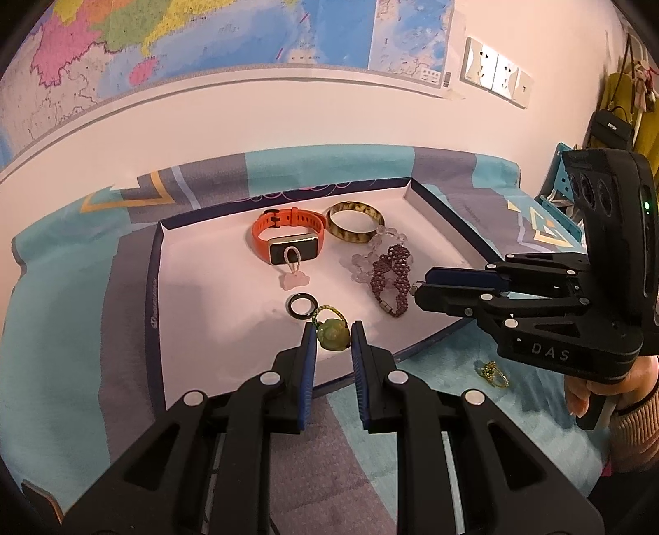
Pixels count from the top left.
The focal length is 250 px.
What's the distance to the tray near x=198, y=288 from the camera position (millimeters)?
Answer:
About 186 mm.
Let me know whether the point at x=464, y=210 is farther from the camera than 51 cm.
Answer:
No.
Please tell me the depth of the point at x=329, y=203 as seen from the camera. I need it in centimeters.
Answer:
About 26.9 cm.
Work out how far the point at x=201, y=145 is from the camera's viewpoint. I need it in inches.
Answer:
About 10.0 in.
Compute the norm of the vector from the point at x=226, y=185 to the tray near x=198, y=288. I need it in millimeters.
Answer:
About 153 mm.
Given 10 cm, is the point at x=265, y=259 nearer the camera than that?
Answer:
No.
